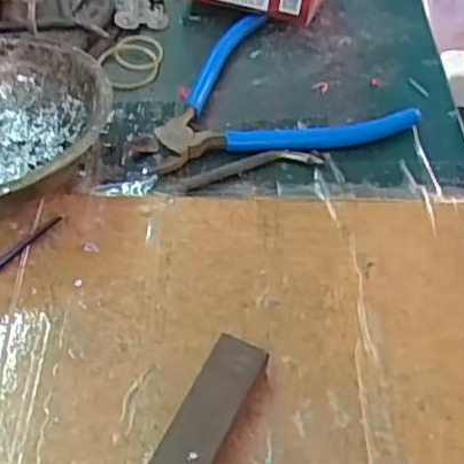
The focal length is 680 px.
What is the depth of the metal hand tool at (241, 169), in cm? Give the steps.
Edges: (162, 191), (321, 157)
Real size across the view ≈ 8.2 cm
Apparent size = √((321 - 162)² + (191 - 157)²) = 163 px
Depth = focal length × real size / apparent size = 680 × 8.2 / 163 = 34.2 cm
